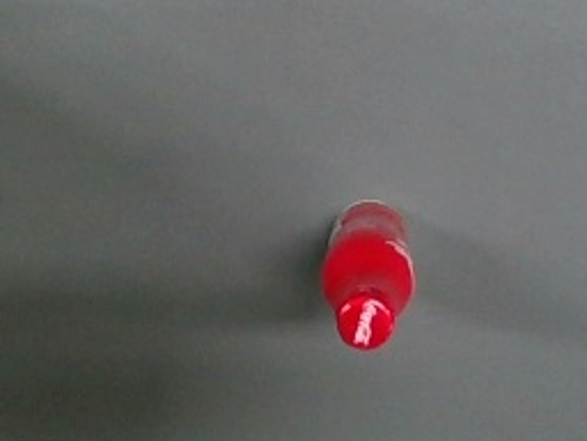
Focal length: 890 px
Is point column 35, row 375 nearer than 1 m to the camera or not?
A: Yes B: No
A

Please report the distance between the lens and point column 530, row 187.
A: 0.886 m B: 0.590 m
B

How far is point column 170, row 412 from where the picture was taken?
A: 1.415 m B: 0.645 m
B

